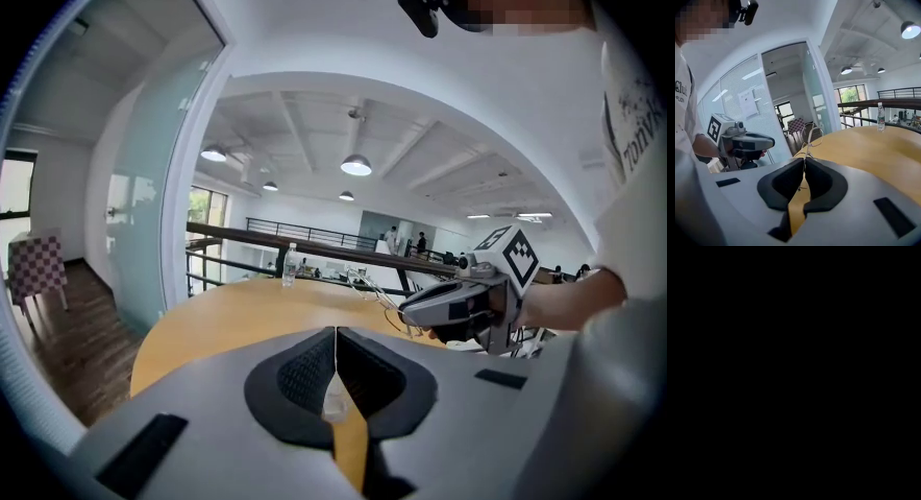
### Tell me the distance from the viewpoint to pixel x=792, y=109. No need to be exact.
Pixel x=792, y=109 has a depth from the camera of 295 cm.

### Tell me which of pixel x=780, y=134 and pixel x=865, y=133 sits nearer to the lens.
Between pixel x=780, y=134 and pixel x=865, y=133, the one that comes first in depth is pixel x=865, y=133.

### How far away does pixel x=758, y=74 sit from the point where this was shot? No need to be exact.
Seen from the camera, pixel x=758, y=74 lies at a depth of 80 cm.

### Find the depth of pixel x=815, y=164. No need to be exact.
Seen from the camera, pixel x=815, y=164 lies at a depth of 8 cm.

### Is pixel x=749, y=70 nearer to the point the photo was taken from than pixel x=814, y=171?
no

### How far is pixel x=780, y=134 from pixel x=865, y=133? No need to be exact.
The distance separating pixel x=780, y=134 and pixel x=865, y=133 is roughly 94 cm.

